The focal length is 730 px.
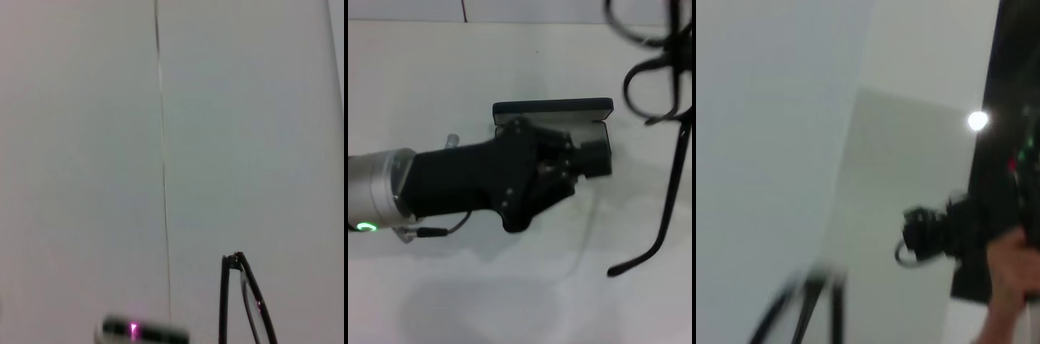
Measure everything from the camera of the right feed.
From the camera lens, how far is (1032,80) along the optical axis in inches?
206.42

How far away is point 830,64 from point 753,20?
0.123 meters

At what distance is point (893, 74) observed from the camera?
7.012 feet

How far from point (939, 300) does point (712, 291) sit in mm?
1108

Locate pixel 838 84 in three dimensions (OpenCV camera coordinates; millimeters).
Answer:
(-40, -120, 1007)

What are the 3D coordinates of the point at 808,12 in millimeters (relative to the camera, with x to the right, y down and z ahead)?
(-84, -225, 1044)

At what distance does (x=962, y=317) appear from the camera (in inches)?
133.04

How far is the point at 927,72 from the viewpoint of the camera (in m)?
2.155

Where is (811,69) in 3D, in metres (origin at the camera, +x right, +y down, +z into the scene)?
(-0.078, -0.140, 1.006)

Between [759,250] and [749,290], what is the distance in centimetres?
5.3

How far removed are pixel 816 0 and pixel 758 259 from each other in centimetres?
39.9

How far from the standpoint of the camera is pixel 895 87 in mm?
2120

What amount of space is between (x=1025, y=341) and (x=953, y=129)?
3.345ft

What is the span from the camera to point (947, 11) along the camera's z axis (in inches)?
88.80

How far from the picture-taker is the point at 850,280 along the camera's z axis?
1.861 m

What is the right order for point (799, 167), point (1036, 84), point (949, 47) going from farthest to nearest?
point (1036, 84) → point (949, 47) → point (799, 167)

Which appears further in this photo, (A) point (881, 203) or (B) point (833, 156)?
(A) point (881, 203)

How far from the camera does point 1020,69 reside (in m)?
5.166

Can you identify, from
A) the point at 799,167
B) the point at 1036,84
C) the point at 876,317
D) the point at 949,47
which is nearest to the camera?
the point at 799,167

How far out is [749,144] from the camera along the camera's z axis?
938 millimetres

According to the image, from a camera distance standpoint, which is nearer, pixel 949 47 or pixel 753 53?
pixel 753 53

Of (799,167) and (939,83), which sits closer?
(799,167)

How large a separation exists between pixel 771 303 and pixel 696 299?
89 mm
